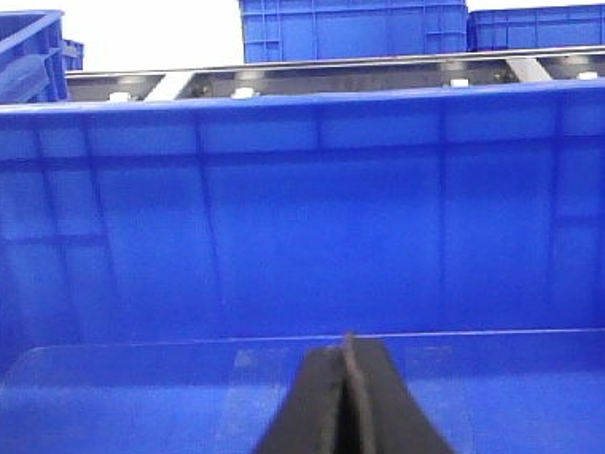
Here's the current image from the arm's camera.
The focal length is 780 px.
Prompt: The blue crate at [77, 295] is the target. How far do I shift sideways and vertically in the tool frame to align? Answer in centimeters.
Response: left: 16.4 cm, down: 16.6 cm

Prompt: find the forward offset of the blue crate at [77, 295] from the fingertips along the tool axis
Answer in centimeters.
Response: 34.2 cm

